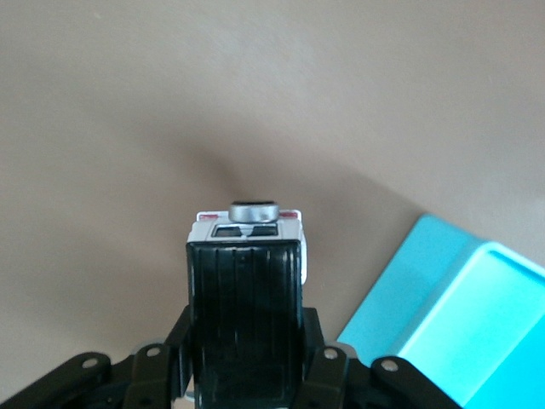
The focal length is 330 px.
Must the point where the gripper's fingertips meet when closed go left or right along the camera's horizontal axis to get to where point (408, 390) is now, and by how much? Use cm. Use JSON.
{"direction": "right", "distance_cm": 5.0}

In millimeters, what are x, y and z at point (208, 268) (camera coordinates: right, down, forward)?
(-26, 25, 128)

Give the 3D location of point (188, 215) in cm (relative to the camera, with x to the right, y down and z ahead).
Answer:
(-8.8, 0.9, 33.6)

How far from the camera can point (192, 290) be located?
13.1 centimetres

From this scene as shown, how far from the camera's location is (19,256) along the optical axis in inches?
13.16

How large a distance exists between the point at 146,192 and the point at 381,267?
26.6 centimetres

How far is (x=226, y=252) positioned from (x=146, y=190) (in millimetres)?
227

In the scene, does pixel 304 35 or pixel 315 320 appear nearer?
pixel 315 320

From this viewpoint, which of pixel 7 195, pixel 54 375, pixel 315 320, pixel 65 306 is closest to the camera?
pixel 54 375

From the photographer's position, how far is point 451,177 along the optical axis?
34.8cm

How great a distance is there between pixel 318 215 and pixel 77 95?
25.5 cm

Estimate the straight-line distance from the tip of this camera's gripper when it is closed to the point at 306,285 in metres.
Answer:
0.22

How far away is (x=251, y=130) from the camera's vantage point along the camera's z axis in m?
0.32

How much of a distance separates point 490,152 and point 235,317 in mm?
337

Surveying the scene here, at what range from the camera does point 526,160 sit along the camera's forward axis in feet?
1.14

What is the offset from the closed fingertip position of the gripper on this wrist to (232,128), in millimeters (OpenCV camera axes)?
(-30, -133, 149)

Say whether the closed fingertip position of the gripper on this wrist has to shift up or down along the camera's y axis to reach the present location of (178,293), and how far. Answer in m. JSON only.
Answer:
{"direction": "down", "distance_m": 0.037}

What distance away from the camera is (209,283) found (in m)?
0.13

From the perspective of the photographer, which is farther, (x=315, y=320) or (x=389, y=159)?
(x=389, y=159)

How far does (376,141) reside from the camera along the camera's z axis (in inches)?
12.94

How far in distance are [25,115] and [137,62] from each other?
0.371 ft

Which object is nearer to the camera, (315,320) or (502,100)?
(315,320)

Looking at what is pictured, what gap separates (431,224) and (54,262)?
1.282 ft

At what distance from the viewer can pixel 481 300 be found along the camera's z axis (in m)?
0.40

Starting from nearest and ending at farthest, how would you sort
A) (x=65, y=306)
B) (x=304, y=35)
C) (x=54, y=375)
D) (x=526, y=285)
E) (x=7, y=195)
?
(x=54, y=375) < (x=304, y=35) < (x=7, y=195) < (x=65, y=306) < (x=526, y=285)

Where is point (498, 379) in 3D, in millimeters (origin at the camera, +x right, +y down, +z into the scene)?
(293, 227, 427)

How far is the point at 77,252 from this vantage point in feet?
1.11
